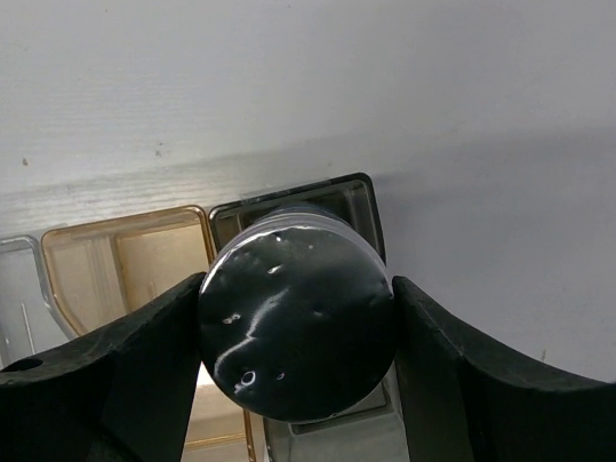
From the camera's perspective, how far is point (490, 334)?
28.7cm

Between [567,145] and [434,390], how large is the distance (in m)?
0.246

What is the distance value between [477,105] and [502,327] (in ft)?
0.465

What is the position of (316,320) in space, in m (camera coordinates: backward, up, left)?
(-0.123, -0.024, -0.002)

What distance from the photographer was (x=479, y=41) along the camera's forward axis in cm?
27.1

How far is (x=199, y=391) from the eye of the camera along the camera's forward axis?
0.935 feet

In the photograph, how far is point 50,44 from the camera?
26.4 centimetres

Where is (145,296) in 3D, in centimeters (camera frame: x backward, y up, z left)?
(-27.9, -4.1, 10.0)

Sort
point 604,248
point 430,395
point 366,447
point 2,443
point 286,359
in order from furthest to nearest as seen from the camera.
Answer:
1. point 604,248
2. point 366,447
3. point 286,359
4. point 430,395
5. point 2,443

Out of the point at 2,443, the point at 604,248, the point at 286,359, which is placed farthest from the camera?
the point at 604,248

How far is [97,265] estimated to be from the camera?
0.276 metres

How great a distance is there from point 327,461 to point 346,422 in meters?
0.041

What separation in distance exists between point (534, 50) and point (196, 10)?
207mm

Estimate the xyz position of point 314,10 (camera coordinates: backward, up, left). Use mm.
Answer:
(-266, 131, -4)

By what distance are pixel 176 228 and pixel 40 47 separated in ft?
0.433

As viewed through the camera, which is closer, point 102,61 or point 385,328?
point 385,328

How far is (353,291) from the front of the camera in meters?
0.122

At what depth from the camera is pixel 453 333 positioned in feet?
0.310

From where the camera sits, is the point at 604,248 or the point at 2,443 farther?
the point at 604,248

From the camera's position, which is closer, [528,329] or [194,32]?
[194,32]

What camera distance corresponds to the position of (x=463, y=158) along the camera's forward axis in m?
0.277

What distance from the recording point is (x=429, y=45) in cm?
27.0

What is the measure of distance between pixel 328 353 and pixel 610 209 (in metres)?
0.251
